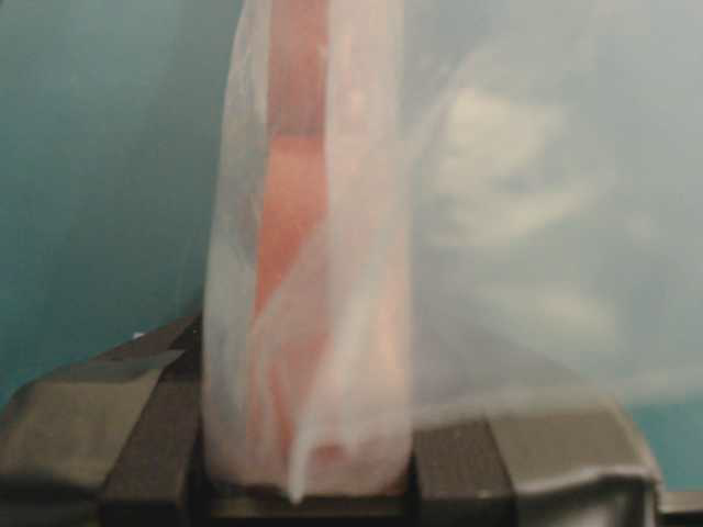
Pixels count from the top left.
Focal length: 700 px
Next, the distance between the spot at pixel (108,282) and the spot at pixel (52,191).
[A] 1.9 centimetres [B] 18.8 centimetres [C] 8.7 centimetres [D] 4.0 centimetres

A

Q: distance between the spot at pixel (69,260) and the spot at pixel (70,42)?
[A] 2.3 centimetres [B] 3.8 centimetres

B

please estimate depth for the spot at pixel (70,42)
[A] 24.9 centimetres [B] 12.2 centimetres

B

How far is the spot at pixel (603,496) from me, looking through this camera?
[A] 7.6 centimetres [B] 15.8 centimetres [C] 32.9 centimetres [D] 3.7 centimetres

A

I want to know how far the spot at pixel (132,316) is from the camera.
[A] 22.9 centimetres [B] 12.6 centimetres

B

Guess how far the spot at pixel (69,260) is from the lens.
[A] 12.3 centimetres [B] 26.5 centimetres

A

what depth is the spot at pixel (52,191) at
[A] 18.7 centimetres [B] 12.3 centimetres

B

